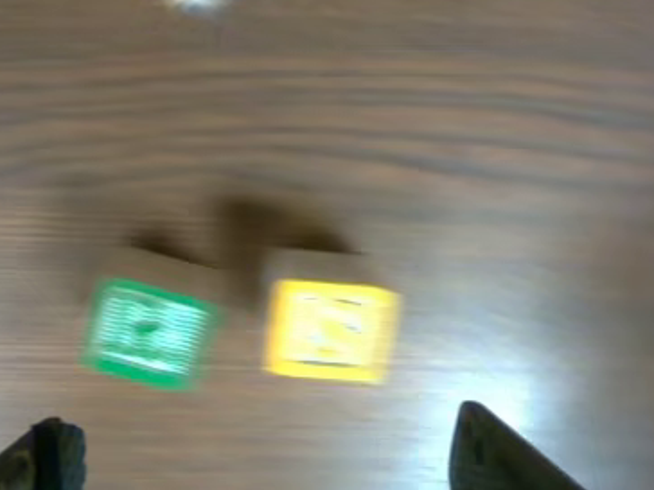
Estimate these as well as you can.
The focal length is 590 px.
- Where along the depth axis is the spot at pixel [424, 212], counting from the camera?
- Roughly 20.0 centimeters
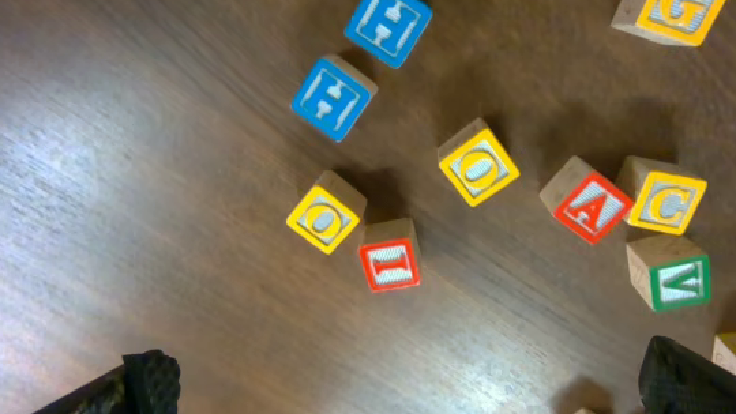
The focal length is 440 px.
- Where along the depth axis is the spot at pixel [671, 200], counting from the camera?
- Roughly 21.1 centimeters
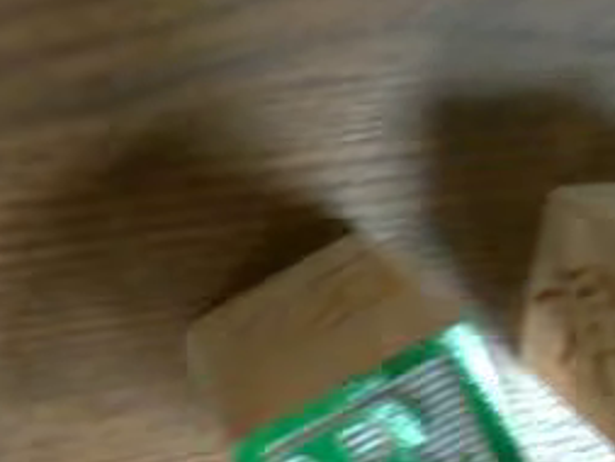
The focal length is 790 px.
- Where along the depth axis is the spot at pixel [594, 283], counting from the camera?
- Roughly 11.4 centimeters
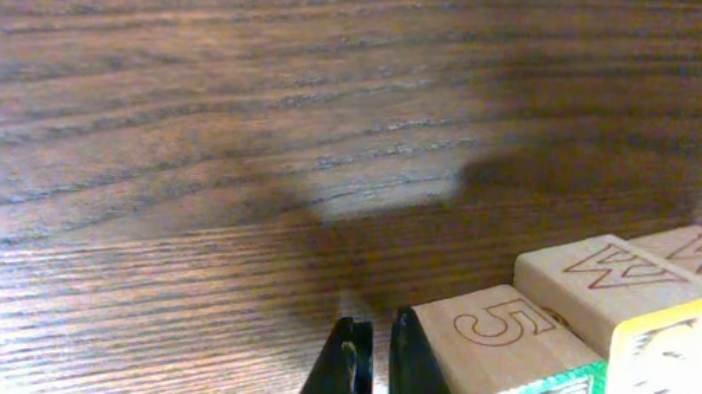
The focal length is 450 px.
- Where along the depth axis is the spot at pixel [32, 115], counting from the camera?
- Roughly 7.3 centimeters
